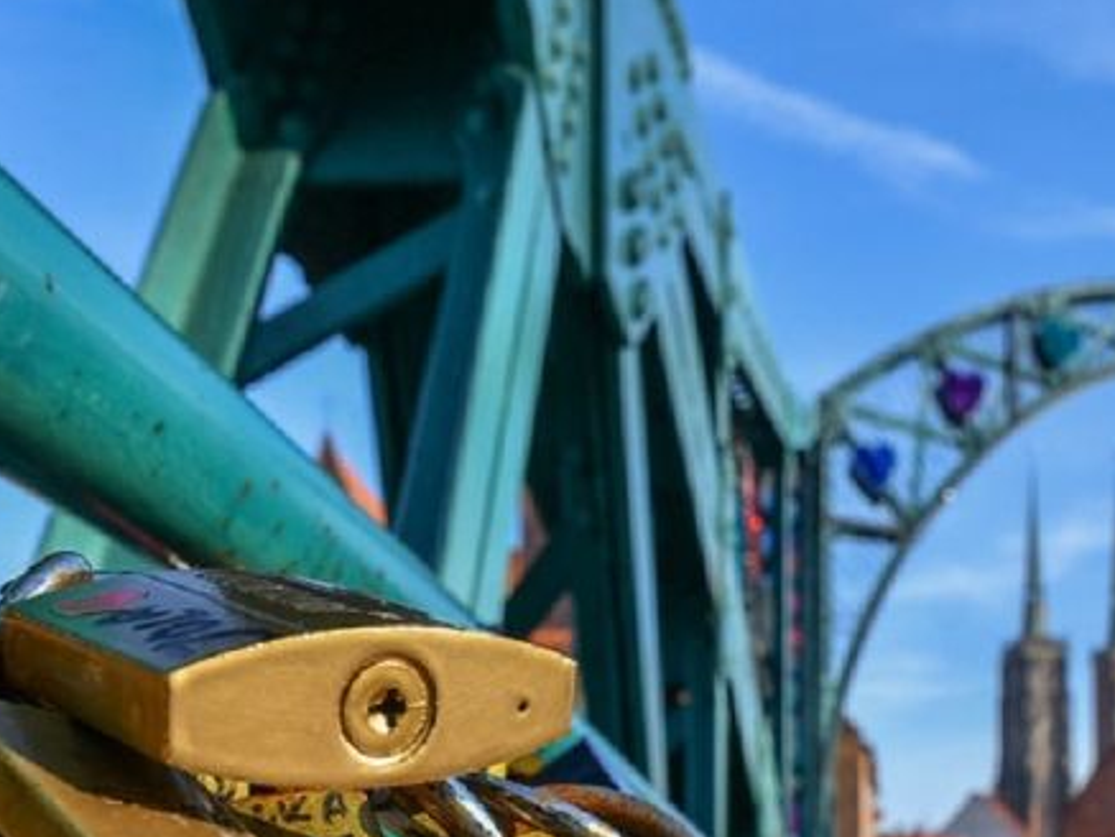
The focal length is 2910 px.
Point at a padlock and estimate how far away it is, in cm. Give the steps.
Position in the image: (284, 680)
Opposite edges: (3, 644), (570, 715)
Size in pixels = √((570 − 3)² + (715 − 644)²) = 571 px
True size ≈ 6.1 cm
Depth = focal length × true size / size in pixels = 2910 × 6.1 / 571 = 31.1 cm
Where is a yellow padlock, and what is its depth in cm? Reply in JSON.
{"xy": [93, 815], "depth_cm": 30.5}
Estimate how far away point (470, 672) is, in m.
0.317
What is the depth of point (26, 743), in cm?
31.3
